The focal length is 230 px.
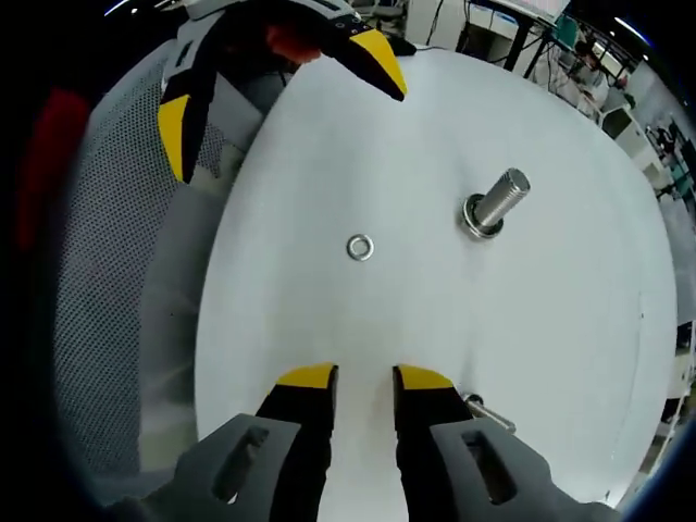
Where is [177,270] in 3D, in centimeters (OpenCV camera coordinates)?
(-16.8, 0.4, 17.1)

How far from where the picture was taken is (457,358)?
14.0cm

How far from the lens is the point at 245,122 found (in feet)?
0.635

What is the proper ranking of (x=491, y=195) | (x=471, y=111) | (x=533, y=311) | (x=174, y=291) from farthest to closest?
(x=471, y=111)
(x=174, y=291)
(x=533, y=311)
(x=491, y=195)

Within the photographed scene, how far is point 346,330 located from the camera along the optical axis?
14.8cm

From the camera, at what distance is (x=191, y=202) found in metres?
0.172

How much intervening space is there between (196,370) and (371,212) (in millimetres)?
190

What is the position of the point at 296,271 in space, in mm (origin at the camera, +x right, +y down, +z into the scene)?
(-42, 3, 159)

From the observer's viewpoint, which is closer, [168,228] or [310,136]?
[168,228]

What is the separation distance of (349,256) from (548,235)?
0.189 metres

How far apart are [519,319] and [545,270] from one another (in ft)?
0.183

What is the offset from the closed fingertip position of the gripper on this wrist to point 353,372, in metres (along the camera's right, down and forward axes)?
(-0.005, 0.008, 0.015)

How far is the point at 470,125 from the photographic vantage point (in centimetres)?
19.7

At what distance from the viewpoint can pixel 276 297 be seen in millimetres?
155

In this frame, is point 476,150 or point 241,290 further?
point 476,150

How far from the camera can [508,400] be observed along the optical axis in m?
0.128

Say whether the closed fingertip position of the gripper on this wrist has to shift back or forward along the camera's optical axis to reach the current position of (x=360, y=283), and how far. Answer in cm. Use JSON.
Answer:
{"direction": "forward", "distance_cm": 3.0}

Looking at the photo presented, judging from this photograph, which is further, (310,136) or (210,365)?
(310,136)

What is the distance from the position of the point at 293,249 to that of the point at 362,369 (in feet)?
0.317

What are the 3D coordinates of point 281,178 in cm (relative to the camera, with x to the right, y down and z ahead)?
(-6.4, -7.5, 18.1)

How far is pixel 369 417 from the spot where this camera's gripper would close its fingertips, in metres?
0.041

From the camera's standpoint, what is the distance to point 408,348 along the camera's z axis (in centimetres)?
14.4

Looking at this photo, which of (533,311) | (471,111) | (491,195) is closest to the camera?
(491,195)

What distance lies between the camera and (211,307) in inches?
6.05

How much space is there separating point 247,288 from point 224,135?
0.544 feet

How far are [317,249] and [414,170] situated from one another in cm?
10.5

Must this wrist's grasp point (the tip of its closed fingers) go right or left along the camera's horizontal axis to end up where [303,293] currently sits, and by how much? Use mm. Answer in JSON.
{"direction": "left", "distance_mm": 39}
